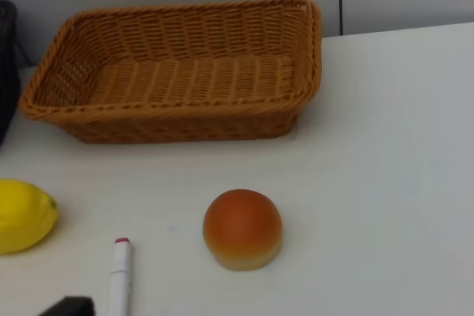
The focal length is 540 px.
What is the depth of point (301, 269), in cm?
43.9
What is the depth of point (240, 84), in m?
0.614
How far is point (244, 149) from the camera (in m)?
0.536
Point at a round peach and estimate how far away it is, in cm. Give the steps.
Position in the image: (242, 230)
Endpoints: (242, 190), (242, 270)
Size in pixels = 270 − 190 = 80 px
Physical size ≈ 6.4 cm
Depth = focal length × physical size / size in pixels = 540 × 6.4 / 80 = 43.2 cm
